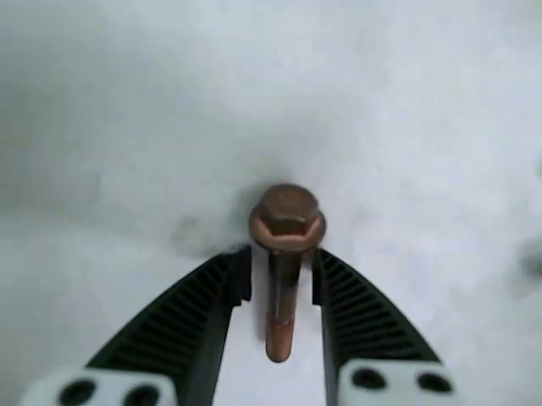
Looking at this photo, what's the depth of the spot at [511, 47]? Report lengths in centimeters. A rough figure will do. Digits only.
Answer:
9
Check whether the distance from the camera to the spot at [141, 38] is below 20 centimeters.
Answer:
Yes
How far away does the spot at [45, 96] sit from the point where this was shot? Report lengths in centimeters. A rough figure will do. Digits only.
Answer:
9
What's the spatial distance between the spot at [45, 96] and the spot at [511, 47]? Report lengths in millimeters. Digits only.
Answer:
110
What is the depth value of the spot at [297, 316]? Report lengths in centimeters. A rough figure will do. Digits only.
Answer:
14
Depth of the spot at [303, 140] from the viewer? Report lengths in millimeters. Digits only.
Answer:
100
